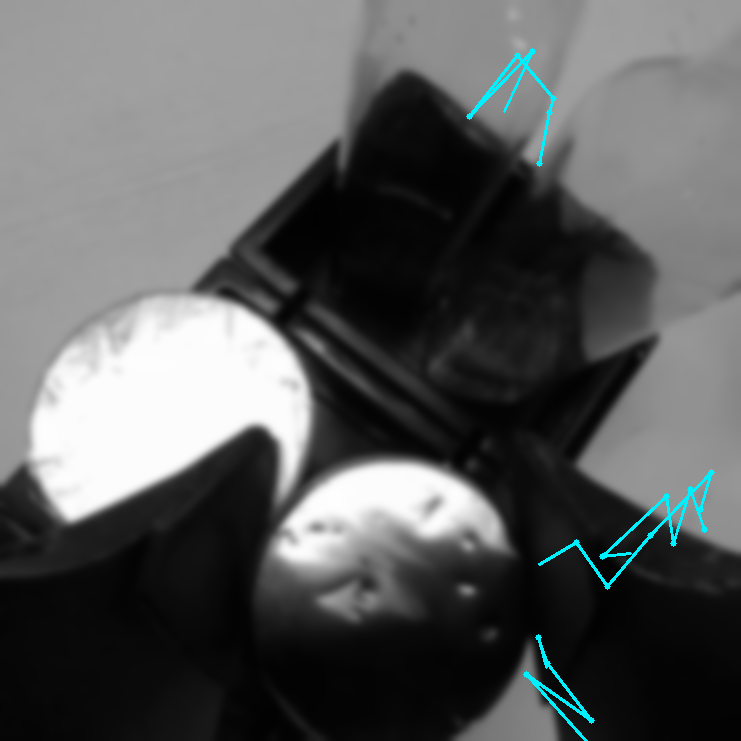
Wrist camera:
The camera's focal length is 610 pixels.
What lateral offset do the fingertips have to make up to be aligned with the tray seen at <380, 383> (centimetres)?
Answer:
0.9 centimeters left
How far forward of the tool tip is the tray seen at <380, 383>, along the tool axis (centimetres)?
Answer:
6.9 centimeters
